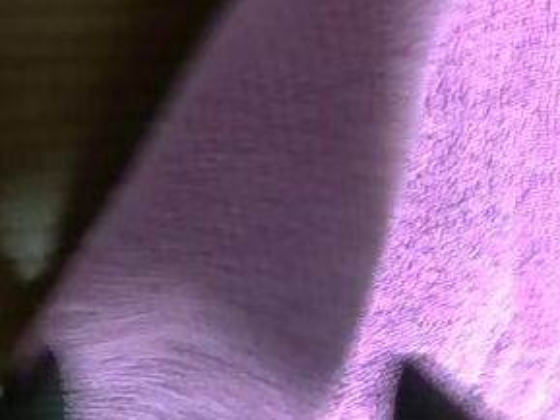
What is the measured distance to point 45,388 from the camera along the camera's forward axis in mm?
90

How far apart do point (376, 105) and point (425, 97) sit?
1.9 cm

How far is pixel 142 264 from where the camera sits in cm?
9.2

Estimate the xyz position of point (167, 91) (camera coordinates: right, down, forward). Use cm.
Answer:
(-1.7, -1.7, 9.1)

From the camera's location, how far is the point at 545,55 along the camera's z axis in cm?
13.4

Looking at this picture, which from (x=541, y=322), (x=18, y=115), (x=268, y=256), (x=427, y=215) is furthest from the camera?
(x=541, y=322)

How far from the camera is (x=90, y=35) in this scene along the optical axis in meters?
0.08

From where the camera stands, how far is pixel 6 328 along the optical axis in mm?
91

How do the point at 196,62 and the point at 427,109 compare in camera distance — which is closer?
the point at 196,62

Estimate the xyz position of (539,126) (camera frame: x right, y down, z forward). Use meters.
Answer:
(0.056, -0.018, 0.142)

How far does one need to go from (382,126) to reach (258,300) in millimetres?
35

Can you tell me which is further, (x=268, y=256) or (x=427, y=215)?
(x=427, y=215)

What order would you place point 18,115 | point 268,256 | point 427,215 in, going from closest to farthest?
1. point 18,115
2. point 268,256
3. point 427,215

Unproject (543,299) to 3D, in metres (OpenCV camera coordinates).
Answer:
(0.067, 0.022, 0.169)

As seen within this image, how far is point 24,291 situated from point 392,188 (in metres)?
0.06

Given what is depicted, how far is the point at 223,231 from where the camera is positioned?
96 mm

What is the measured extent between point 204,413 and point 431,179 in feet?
0.20

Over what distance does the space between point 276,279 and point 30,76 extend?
0.05 metres

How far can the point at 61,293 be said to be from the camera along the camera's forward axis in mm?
94

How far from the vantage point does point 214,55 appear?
0.09 metres

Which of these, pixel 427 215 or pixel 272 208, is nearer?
pixel 272 208

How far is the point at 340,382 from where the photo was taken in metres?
0.13
